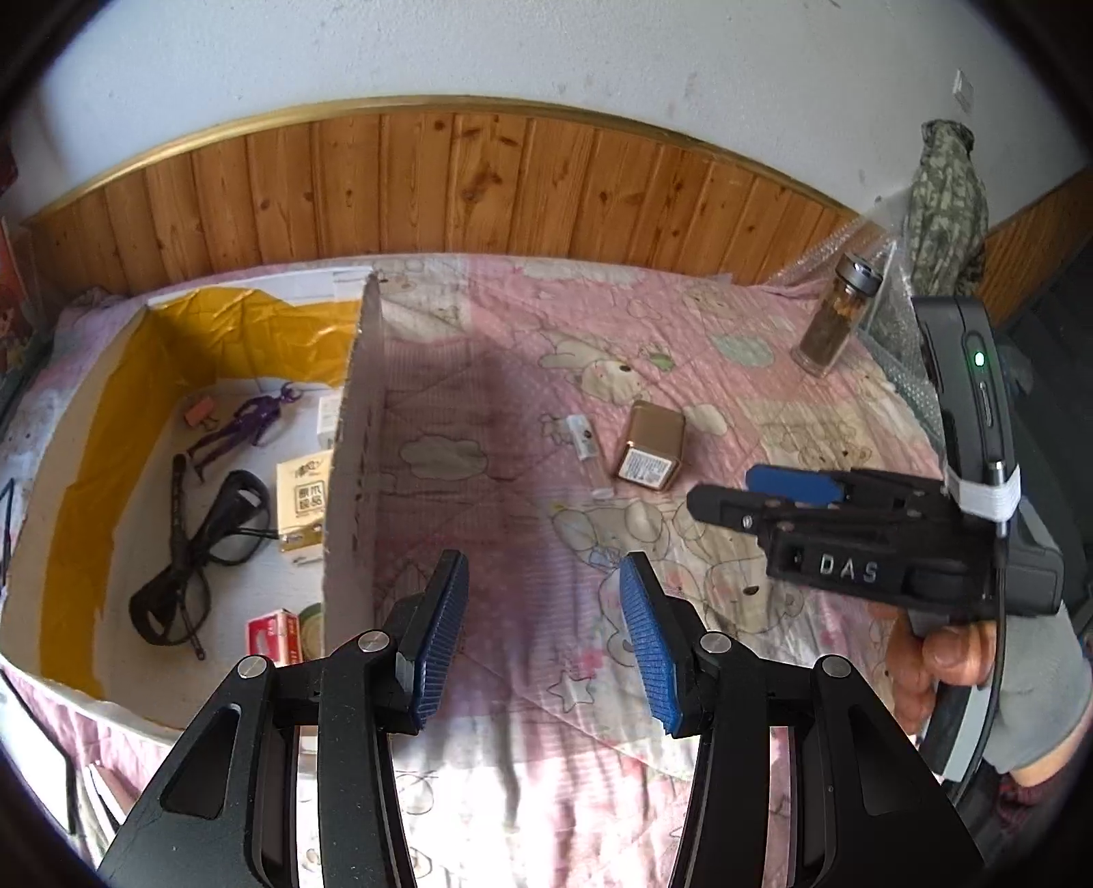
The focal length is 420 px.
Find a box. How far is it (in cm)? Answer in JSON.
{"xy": [650, 451], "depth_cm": 30.4}
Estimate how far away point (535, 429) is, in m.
0.354
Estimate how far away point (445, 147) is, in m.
0.416
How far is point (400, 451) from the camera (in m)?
0.318
